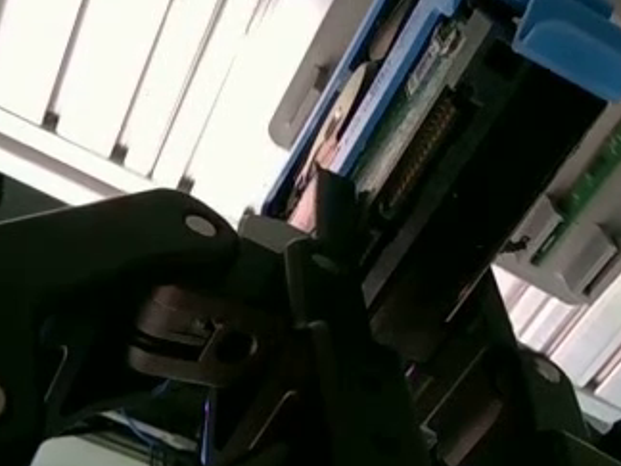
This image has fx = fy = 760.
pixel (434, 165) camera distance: 13 centimetres
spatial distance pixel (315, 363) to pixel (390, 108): 9 centimetres
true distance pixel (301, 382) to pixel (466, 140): 5 centimetres
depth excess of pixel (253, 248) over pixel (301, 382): 3 centimetres
